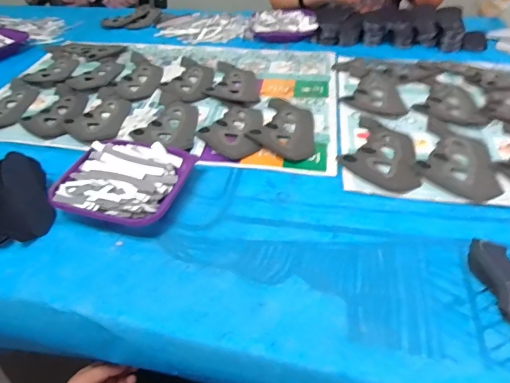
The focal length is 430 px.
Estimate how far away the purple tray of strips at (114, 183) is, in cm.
66.8
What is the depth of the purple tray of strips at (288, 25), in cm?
122.0
